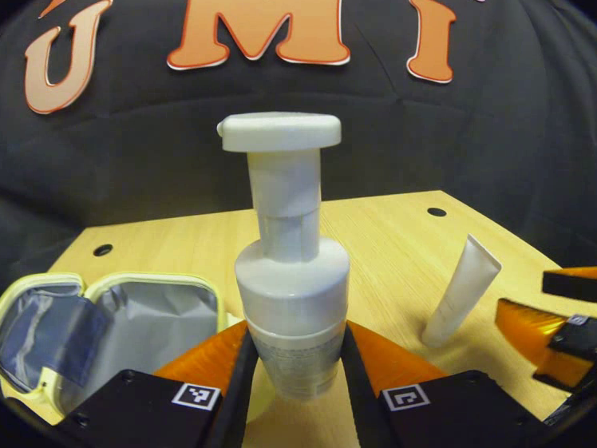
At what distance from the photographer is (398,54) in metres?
0.449

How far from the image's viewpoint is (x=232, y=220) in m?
0.592

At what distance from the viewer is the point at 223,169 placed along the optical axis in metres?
0.549

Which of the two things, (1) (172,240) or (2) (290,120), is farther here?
(1) (172,240)

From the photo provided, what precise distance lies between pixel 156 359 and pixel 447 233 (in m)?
0.648

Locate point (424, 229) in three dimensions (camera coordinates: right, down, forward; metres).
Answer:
(0.304, 0.017, 0.566)

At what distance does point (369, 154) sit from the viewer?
60.7 cm

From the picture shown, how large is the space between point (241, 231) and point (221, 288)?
18.9cm

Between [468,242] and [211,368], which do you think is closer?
[211,368]

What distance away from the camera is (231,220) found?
596 millimetres

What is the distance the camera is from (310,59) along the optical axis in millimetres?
431

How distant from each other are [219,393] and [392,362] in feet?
0.243

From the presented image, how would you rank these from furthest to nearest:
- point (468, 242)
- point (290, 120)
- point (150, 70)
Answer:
1. point (150, 70)
2. point (468, 242)
3. point (290, 120)

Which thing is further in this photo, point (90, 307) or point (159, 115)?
point (159, 115)

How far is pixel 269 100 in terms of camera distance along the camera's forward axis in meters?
0.476

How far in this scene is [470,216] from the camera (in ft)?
2.034

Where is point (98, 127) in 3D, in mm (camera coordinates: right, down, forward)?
(-455, -246, 407)

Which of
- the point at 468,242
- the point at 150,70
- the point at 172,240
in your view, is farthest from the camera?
the point at 172,240

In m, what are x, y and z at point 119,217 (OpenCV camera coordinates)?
(-0.481, -0.017, 0.564)

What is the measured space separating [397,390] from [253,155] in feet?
0.332

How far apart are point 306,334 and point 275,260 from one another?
0.037 m

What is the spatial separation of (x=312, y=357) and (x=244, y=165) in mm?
524

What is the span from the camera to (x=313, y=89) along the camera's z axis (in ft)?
1.575
